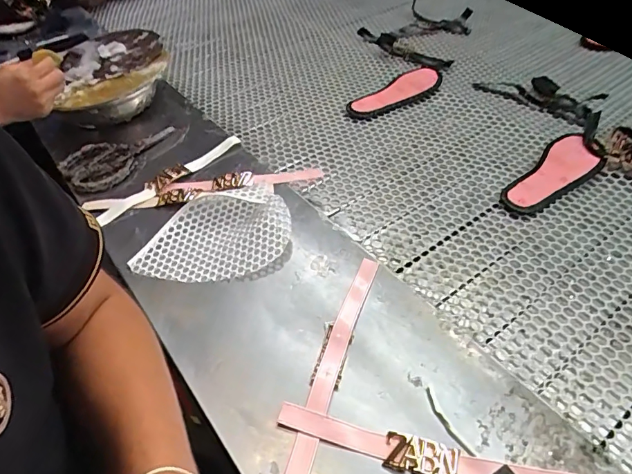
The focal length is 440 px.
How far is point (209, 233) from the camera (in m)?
0.53
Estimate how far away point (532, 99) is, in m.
0.76
